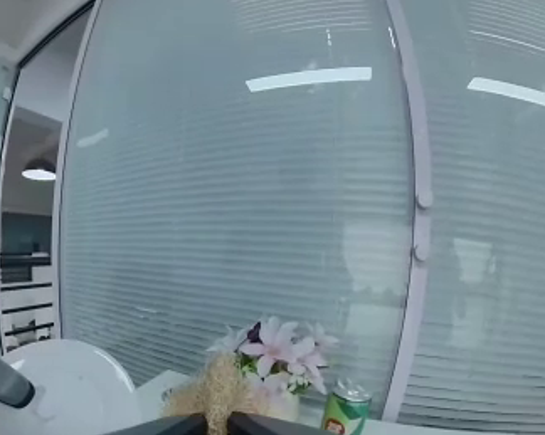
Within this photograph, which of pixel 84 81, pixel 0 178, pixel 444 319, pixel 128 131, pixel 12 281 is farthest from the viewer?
pixel 12 281

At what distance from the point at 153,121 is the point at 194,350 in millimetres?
647

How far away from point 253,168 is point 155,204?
280 millimetres

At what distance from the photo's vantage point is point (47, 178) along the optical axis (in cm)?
211.8

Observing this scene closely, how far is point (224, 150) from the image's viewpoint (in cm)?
61.1

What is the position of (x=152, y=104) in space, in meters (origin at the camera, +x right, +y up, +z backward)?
(-0.334, 0.349, -0.699)

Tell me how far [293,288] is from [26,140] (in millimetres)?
2596

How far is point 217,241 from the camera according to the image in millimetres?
579

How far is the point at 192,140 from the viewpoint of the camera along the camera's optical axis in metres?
0.639

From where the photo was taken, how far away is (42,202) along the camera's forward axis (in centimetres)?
208.7

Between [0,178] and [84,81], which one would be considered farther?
[0,178]

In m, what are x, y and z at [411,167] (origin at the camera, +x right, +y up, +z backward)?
(0.271, 0.107, -0.497)

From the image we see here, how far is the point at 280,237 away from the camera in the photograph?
0.545m

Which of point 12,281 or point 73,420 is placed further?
point 12,281

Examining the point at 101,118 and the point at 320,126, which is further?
the point at 101,118

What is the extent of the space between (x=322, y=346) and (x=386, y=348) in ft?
0.583

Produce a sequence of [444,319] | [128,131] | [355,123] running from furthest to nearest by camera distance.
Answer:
1. [128,131]
2. [355,123]
3. [444,319]

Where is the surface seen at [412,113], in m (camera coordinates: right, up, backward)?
(0.281, 0.218, -0.502)

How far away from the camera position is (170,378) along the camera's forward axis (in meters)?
0.457

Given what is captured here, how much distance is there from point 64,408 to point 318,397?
0.488 m

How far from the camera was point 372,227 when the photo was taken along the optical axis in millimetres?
500

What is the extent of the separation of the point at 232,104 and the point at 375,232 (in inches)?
17.21

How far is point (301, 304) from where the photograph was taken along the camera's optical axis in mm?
509
